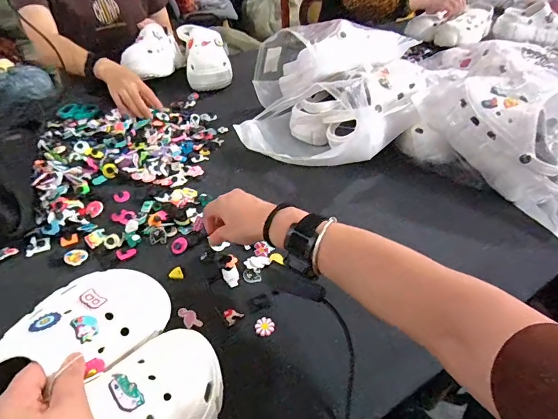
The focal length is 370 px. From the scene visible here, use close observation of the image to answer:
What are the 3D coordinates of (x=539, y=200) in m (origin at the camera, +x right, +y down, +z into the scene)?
(0.426, -0.014, 0.611)

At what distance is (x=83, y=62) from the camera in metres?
0.816

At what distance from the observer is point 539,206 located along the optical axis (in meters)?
0.610

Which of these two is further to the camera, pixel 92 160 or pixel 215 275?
pixel 92 160

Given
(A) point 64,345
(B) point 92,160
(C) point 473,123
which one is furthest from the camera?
(B) point 92,160

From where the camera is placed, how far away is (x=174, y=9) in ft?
6.948

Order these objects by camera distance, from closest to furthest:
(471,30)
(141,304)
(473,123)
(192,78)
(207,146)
(141,304), (473,123), (207,146), (192,78), (471,30)

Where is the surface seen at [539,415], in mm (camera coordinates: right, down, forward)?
(177, 140, 253)

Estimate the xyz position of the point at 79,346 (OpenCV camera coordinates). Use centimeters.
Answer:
(-18.0, 12.3, 33.6)

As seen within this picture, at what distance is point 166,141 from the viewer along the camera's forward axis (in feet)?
2.485

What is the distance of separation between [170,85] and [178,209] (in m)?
0.523

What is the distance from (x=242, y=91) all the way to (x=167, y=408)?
2.433ft

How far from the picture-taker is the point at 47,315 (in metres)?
0.352

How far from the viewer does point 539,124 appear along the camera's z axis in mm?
603

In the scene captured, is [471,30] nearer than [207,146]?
No

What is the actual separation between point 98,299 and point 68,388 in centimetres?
10.1

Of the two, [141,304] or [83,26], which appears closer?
[141,304]

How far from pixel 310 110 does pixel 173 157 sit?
28.5 cm

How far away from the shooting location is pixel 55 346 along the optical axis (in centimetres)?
32.3

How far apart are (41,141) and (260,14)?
232.7cm

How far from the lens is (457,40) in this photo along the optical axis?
44.42 inches

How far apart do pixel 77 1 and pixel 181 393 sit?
1.023 metres

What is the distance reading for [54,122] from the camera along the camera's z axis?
80.0 centimetres
